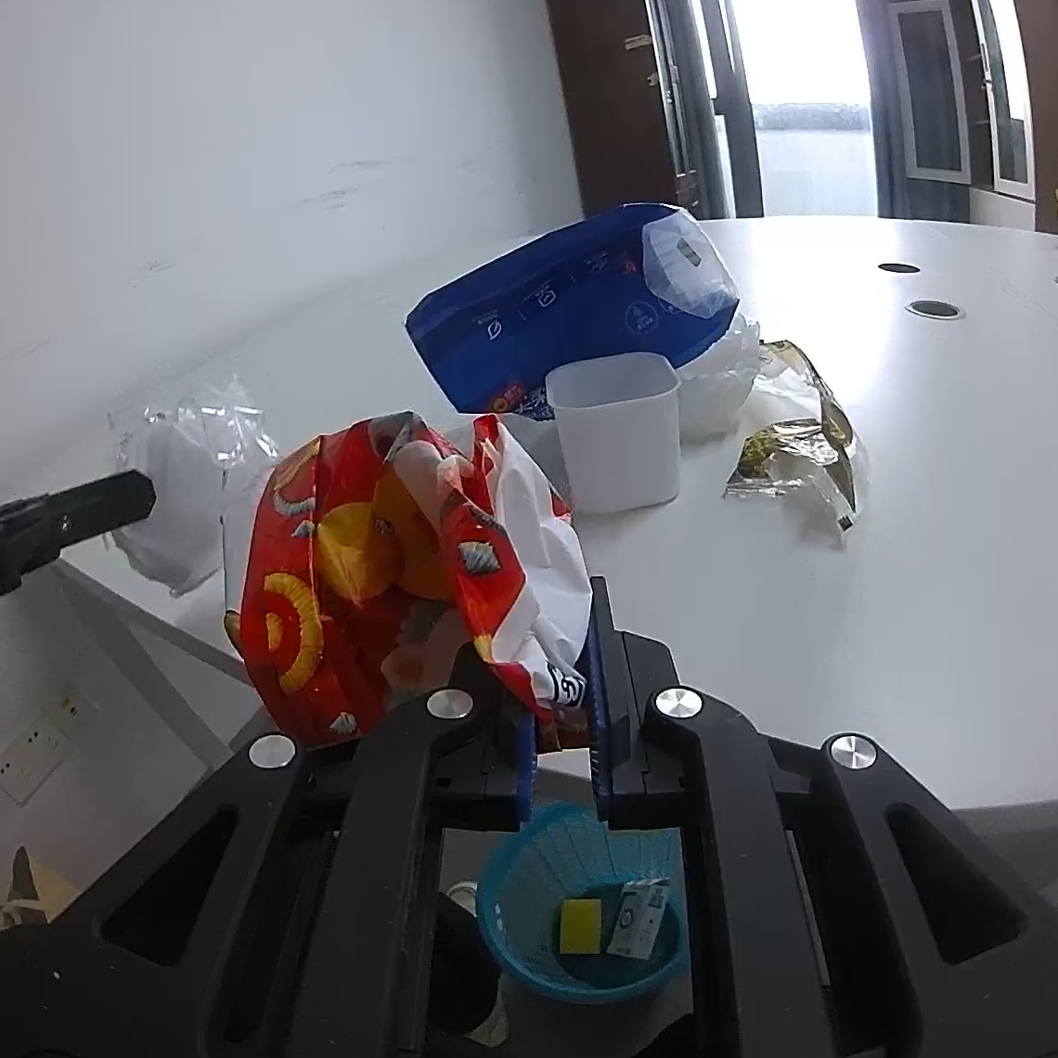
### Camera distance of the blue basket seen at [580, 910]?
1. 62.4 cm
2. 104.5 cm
1.

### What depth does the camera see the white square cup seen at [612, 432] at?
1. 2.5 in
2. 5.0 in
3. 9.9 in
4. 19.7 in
3.

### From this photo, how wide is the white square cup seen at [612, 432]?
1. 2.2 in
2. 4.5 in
1.

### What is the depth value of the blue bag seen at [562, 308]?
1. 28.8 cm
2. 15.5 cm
1.

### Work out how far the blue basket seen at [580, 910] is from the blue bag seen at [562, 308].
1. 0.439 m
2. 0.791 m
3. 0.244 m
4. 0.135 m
2.

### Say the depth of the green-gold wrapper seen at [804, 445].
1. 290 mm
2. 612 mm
1.

